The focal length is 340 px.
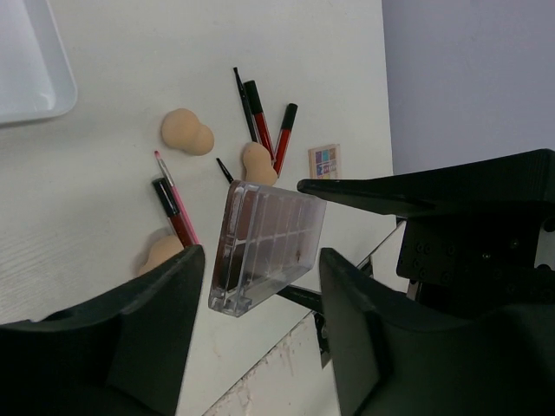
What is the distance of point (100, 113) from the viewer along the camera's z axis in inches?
11.17

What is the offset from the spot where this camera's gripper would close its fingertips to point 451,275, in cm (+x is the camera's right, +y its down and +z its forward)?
(9.5, 1.4, 2.1)

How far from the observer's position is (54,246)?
10.59 inches

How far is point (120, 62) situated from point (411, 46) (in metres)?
0.583

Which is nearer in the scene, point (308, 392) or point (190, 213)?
point (190, 213)

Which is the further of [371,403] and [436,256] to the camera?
[436,256]

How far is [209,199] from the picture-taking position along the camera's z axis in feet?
1.242

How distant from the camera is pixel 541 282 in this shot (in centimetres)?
13.0

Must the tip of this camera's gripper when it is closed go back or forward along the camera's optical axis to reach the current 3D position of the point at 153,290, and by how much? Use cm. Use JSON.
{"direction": "back", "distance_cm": 5.8}

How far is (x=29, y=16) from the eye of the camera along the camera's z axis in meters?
0.238

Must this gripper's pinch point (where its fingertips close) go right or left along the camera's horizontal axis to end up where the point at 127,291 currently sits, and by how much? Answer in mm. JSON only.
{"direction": "left", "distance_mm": 34}

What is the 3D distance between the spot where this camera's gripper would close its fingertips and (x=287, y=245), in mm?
35

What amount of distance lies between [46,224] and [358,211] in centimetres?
50.0

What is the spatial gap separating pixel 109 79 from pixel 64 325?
28.3cm

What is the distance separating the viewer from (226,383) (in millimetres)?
431

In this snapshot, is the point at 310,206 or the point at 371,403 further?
the point at 310,206

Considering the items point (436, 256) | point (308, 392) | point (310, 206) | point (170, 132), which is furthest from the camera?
point (308, 392)

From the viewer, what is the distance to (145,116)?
1.026 feet

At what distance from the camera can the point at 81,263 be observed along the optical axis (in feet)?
0.937

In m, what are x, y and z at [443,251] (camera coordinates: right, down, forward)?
(0.090, 0.020, 0.180)

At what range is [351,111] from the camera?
1.893 feet

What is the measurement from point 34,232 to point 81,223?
1.36 inches

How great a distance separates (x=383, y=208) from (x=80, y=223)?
0.795 feet

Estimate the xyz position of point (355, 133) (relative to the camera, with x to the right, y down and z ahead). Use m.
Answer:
(0.142, -0.141, 0.592)

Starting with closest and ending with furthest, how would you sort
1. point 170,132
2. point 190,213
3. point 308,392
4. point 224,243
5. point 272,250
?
point 224,243
point 272,250
point 170,132
point 190,213
point 308,392

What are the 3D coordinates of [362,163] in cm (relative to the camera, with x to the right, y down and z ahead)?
(16.4, -9.2, 62.5)

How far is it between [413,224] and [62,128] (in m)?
0.269
